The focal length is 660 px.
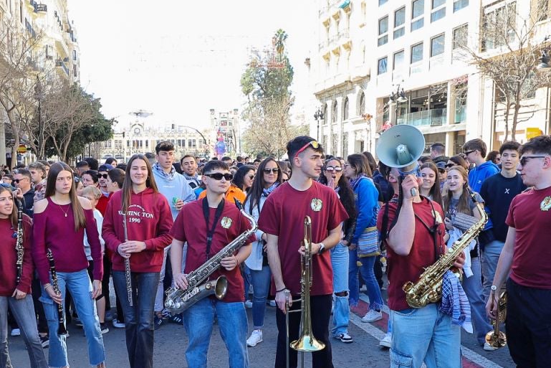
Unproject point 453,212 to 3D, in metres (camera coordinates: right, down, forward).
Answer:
(2.22, 0.40, 8.71)

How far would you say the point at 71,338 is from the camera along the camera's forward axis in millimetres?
7971

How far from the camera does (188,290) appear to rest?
580cm

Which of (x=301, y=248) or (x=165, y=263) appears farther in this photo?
(x=165, y=263)

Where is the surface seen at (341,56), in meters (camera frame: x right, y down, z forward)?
(5.54, -11.03, 61.19)

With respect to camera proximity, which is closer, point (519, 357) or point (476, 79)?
point (519, 357)

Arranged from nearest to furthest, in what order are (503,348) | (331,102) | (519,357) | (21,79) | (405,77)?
(519,357)
(503,348)
(21,79)
(405,77)
(331,102)

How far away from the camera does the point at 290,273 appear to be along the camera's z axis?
5.58 m

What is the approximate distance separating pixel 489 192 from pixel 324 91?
5761 centimetres

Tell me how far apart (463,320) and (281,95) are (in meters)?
67.3

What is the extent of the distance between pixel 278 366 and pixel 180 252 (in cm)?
139

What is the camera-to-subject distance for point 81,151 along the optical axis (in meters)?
51.9

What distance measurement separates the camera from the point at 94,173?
11.4 metres

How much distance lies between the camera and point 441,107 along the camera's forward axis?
141ft

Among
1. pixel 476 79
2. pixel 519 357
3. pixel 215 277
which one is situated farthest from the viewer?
pixel 476 79

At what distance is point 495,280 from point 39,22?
218ft

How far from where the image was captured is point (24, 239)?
5.87m

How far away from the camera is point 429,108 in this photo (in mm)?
44269

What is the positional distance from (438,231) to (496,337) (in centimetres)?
118

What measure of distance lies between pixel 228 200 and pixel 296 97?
72310 mm

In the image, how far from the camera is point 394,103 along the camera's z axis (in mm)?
47449

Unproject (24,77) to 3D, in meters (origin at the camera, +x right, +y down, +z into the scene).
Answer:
(-10.83, -4.53, 28.06)

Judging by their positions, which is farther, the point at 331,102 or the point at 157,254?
the point at 331,102
